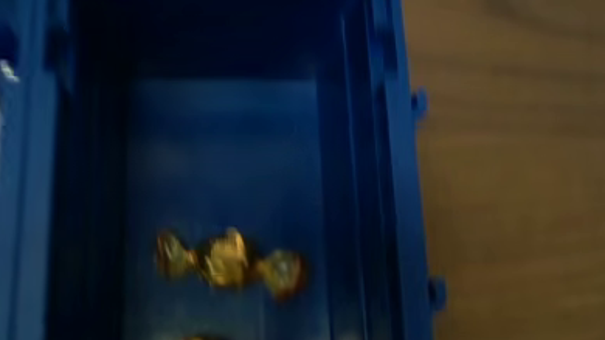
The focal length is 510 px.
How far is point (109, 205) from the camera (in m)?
0.177
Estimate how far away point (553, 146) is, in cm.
23.1
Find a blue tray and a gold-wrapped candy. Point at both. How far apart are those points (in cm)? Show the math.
Blue tray: at (211, 112), depth ≈ 21.4 cm
Gold-wrapped candy: at (225, 260), depth ≈ 19.2 cm
Gap in the image plane ≈ 6.0 cm
Depth gap = 21.4 − 19.2 = 2.2 cm
Straight-line distance = √(gap in the image plane² + depth gap²) = √(6.0² + 2.2²) = 6.4 cm
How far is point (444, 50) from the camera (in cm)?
23.7
